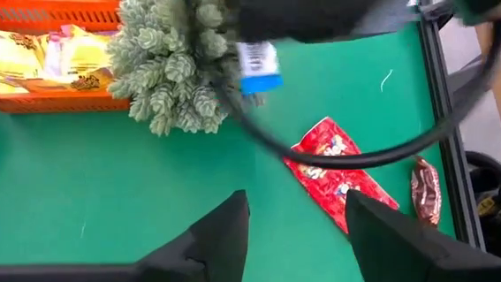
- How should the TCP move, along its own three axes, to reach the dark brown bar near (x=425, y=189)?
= 17.2 cm right / 9.6 cm down / 20.2 cm forward.
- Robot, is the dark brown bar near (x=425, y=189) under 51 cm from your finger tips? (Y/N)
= Y.
